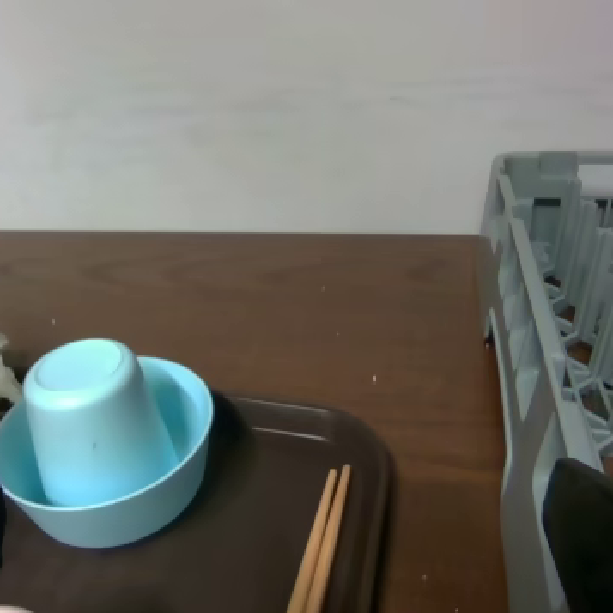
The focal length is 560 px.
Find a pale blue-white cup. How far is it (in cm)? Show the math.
Location: (103, 449)
Endpoints: (72, 344), (116, 496)
Span in the image = sqrt((116 - 72)^2 + (496 - 344)^2) = 158 px
Actual span ≈ 8.0 cm
Depth = focal length * actual span / span in the image = 560 * 8.0 / 158 = 28.4 cm
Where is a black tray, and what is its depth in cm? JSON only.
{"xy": [210, 567], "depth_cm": 27.4}
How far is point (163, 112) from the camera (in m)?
0.60
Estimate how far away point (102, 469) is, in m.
0.27
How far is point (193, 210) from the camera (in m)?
0.65
